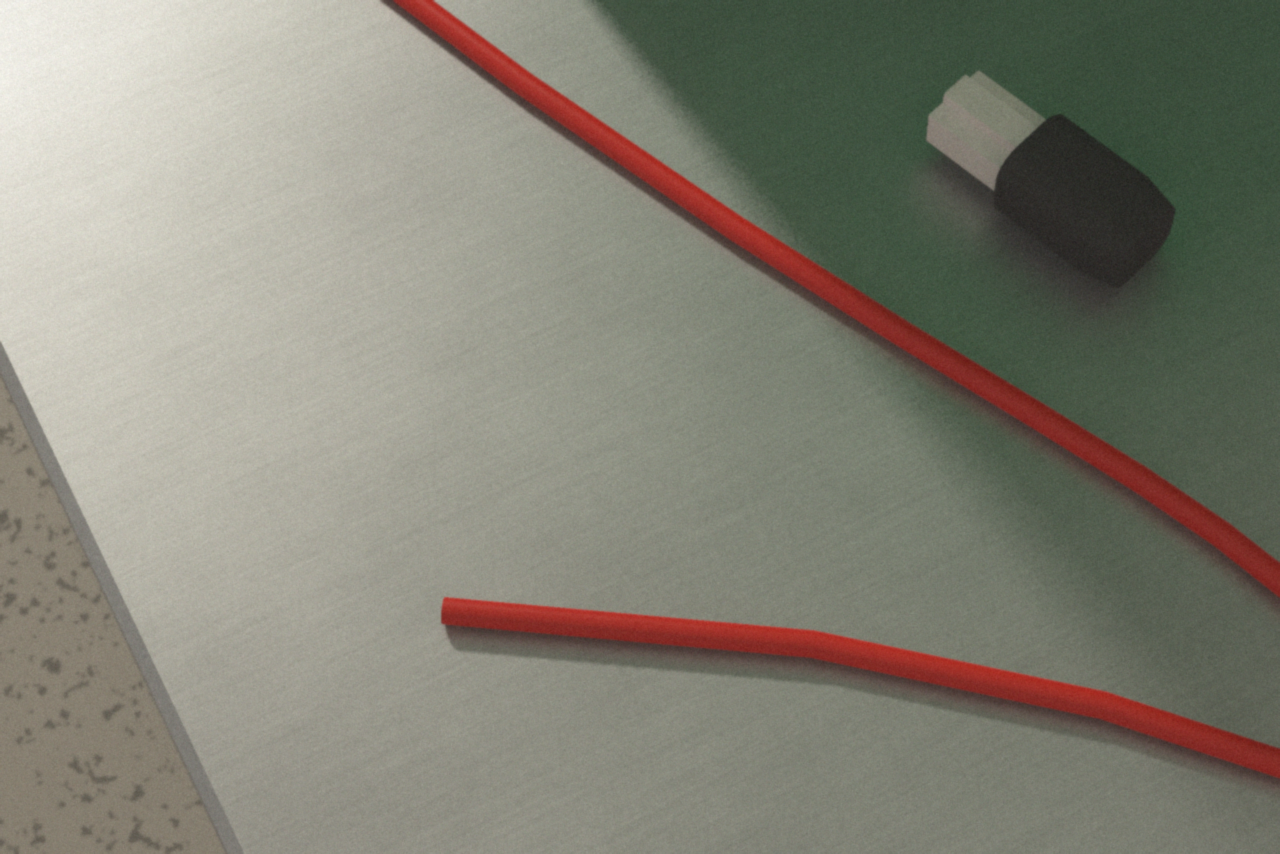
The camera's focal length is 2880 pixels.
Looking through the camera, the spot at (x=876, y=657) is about 15.9 inches away.
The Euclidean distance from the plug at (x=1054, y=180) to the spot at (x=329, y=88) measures 4.6 inches.
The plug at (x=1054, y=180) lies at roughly 16.9 inches from the camera.
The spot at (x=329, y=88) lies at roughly 18.1 inches from the camera.
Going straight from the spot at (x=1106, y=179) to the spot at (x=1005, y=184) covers 0.6 inches.
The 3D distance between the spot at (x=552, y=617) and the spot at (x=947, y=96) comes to 4.0 inches.
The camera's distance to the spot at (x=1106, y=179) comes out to 16.9 inches.
